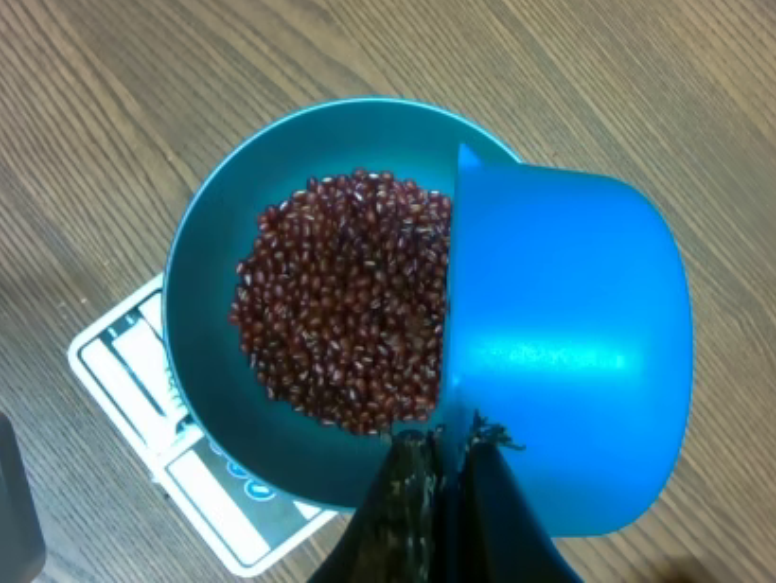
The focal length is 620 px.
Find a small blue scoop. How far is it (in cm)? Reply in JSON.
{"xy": [568, 358], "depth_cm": 9.5}
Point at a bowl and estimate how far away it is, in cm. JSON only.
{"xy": [383, 135], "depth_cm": 28.2}
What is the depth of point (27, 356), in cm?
31.7
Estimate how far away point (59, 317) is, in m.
0.322
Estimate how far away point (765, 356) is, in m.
0.384
